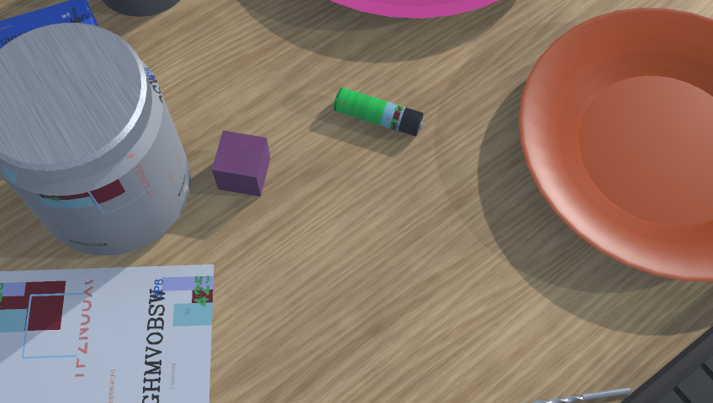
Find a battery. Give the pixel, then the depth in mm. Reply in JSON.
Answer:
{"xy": [378, 112], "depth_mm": 448}

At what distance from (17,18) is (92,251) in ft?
0.48

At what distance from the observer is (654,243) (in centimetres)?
42.0

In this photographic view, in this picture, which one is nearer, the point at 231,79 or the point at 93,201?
the point at 93,201

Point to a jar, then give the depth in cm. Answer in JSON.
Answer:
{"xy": [89, 138], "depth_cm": 33.9}

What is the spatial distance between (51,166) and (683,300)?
1.046 ft

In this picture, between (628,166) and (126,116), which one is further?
(628,166)

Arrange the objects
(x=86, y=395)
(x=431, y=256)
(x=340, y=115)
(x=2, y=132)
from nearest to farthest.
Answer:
(x=2, y=132) < (x=86, y=395) < (x=431, y=256) < (x=340, y=115)

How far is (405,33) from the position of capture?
1.599 feet

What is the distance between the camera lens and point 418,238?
17.00 inches

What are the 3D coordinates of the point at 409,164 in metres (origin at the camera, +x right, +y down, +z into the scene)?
(0.030, -0.021, 0.450)

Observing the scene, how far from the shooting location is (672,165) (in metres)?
0.45

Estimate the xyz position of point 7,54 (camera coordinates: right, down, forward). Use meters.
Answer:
(-0.156, -0.066, 0.357)

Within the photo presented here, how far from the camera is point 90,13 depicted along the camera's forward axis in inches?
17.96

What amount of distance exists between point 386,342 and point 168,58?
8.47 inches

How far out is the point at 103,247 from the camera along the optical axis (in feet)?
1.34

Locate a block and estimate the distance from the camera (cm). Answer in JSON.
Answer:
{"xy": [241, 163], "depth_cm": 42.2}

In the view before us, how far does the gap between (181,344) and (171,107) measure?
0.14 m

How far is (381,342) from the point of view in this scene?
1.337 feet

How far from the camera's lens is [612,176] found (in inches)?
17.49
